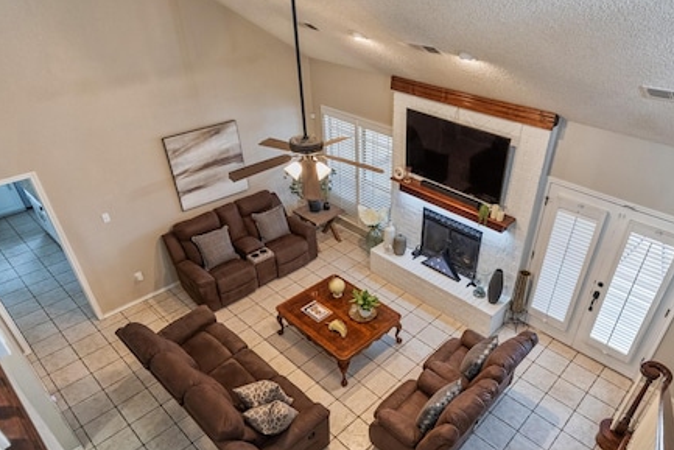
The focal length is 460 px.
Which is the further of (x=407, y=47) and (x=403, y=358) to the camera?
(x=403, y=358)

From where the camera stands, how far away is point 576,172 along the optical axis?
463cm

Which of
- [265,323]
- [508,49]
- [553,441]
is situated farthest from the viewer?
[265,323]

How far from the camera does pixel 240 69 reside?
6.57 meters

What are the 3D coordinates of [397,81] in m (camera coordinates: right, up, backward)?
(0.79, 1.77, -5.86)

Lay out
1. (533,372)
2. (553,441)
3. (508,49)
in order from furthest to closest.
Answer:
(533,372) > (553,441) > (508,49)

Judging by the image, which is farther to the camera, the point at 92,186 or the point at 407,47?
the point at 92,186

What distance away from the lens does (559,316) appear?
208 inches

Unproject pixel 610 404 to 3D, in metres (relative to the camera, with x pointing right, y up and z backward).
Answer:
(3.04, -1.98, -4.61)

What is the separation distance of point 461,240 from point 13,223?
756cm

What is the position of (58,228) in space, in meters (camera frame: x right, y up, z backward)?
(-3.16, -0.07, -5.70)

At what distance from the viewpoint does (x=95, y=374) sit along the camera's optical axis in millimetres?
5448

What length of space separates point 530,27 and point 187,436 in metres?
4.63

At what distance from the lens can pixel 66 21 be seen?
5138mm

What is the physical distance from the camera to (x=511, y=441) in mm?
4296

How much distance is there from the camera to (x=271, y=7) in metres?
4.91

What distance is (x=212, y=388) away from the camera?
402 cm

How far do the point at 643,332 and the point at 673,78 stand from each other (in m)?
3.08

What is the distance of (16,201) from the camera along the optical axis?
28.8 feet

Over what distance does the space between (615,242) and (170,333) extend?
4.82 metres

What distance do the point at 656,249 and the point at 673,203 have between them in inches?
19.8

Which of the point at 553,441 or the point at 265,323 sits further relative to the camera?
the point at 265,323

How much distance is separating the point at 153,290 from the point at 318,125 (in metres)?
3.55
